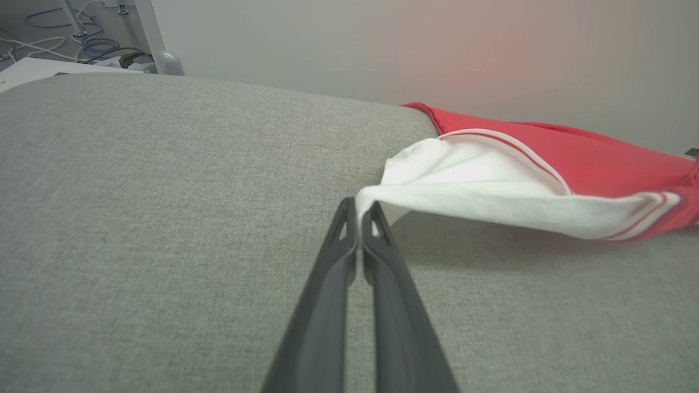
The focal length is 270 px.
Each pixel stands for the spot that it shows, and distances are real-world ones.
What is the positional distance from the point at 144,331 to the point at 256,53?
47.2 cm

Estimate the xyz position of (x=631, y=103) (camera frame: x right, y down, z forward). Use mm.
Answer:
(550, -164, 490)

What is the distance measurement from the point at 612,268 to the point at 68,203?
0.348 meters

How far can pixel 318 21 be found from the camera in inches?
16.61

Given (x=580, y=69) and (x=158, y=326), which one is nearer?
(x=158, y=326)

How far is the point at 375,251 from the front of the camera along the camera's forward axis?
77mm

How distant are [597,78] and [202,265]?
0.659 metres

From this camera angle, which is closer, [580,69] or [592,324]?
[592,324]

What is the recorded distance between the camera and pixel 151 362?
0.104 metres

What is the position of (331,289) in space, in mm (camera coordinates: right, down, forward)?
(-4, 26, 67)

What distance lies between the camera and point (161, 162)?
171 millimetres

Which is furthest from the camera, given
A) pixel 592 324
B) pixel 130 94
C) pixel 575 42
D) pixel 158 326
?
pixel 575 42

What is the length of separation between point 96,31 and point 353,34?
3.644 feet

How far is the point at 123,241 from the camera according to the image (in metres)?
0.133

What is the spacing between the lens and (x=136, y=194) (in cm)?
15.3

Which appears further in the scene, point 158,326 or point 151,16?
point 151,16

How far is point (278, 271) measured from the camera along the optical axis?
137mm

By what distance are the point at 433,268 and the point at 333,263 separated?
0.328ft

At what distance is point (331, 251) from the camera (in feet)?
0.254

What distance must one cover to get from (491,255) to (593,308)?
0.222 ft

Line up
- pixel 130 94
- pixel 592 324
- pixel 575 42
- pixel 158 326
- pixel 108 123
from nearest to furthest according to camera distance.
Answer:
pixel 158 326, pixel 592 324, pixel 108 123, pixel 130 94, pixel 575 42

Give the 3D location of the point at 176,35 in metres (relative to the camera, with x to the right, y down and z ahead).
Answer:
(-0.299, -0.264, 0.449)

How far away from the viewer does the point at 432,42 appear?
17.15 inches
